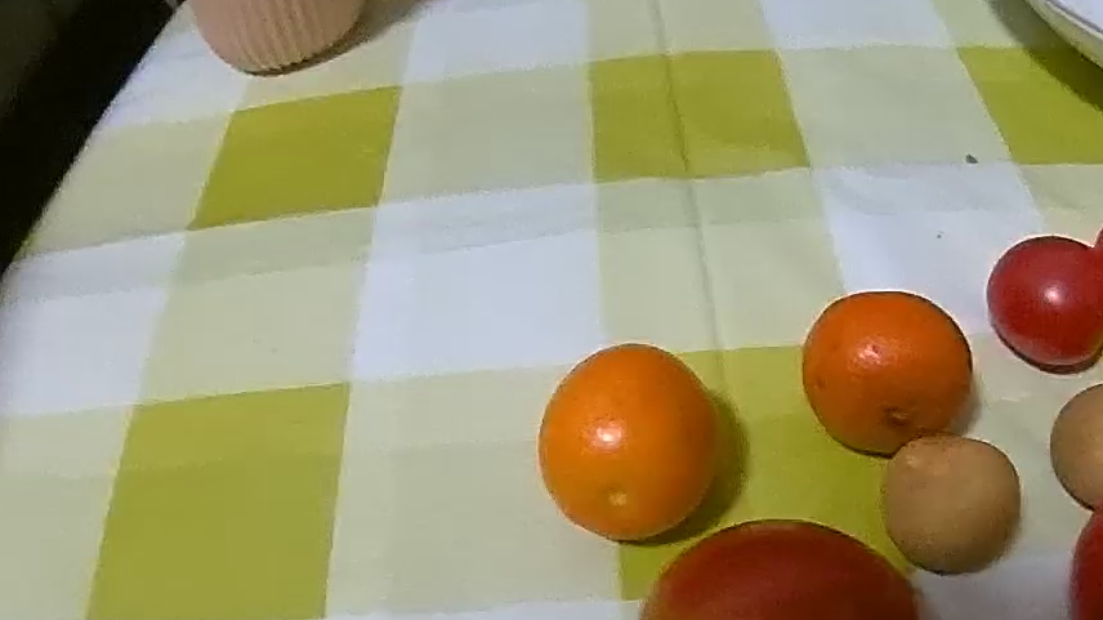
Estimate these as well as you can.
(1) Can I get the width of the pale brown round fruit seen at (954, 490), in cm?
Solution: Approx. 2.5 centimetres.
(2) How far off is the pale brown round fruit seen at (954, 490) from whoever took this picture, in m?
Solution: Approx. 0.162 metres.
